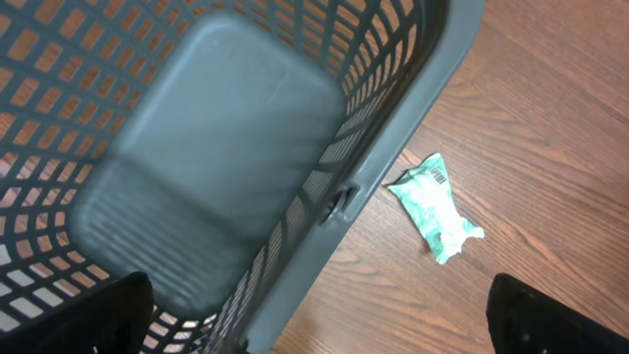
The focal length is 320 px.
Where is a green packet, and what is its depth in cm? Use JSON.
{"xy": [423, 190], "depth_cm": 43.9}
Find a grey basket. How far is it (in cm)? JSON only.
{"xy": [210, 119], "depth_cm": 41.8}
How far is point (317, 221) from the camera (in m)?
0.167
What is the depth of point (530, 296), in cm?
7.5
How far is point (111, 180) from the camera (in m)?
0.414
